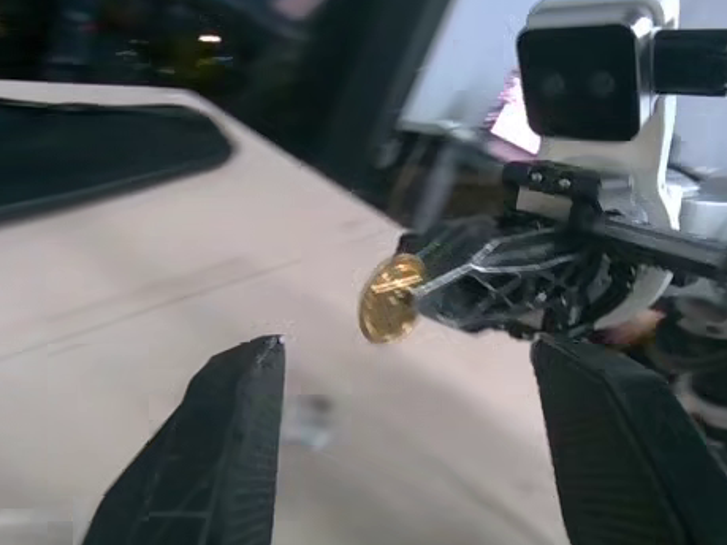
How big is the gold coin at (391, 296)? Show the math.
Physical size ≈ 2.3 cm
Edge pixels: (381, 343), (400, 254)
Size in pixels = sqrt((400 - 381)^2 + (343 - 254)^2) = 91 px
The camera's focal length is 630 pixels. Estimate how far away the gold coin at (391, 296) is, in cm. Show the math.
Distance = focal length * physical size / size in pixels = 630 * 2.3 / 91 = 15.9 cm
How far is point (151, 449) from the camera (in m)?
0.069
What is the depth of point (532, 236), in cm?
18.7
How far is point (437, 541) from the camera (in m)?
0.360
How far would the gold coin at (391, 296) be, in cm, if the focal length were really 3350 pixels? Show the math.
Distance = focal length * physical size / size in pixels = 3350 * 2.3 / 91 = 84.7 cm
